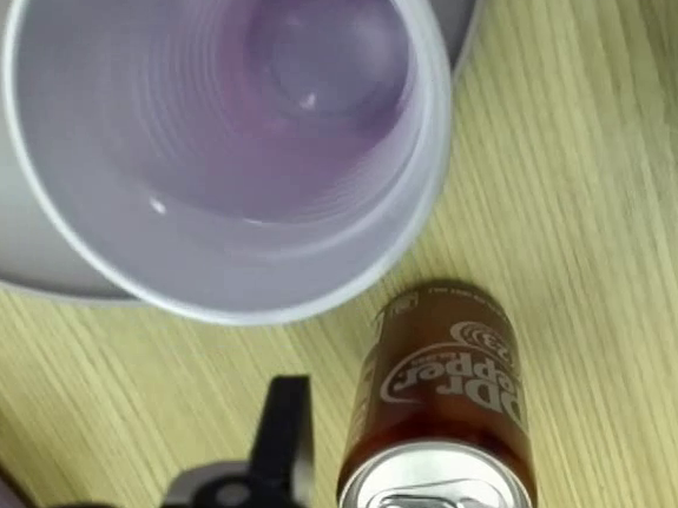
Between the purple cup @ (235, 105) and point (261, 246), the more distant from the lens is the purple cup @ (235, 105).
Relative to point (182, 96), point (0, 298) is further back by 0.111 m.
The depth of the Dr Pepper can @ (445, 377) is 0.246 m.
Along the camera's viewing axis, point (512, 380) is 0.265 m out.
The straight-line distance between the Dr Pepper can @ (445, 377) and the purple cup @ (235, 105) is 0.105 m.
The distance from point (105, 304) to point (617, 255) is 0.194 m.
Between point (105, 304) and point (611, 45), the nearer to the camera turns out to be point (611, 45).
The distance from the camera to point (617, 255) is 0.306 m.
